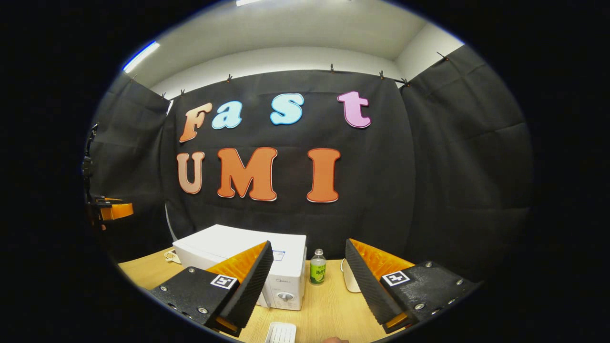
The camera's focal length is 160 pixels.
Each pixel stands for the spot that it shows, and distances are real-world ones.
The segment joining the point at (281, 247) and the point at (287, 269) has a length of 0.146 m.
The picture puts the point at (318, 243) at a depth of 0.744 m.
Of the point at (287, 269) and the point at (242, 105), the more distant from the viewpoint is the point at (242, 105).
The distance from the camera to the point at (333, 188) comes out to 0.756 m.
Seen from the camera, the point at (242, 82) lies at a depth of 0.803 m.
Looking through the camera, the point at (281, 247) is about 0.445 m away.
